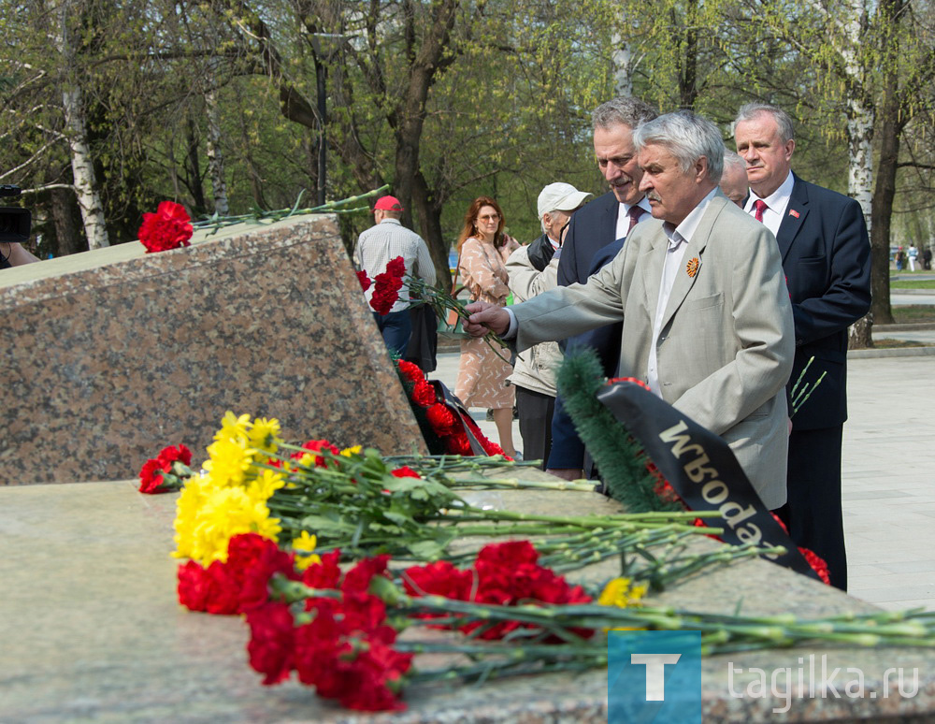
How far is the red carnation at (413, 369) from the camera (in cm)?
366.5
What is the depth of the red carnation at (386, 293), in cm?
365.2
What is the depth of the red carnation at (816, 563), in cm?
255.3
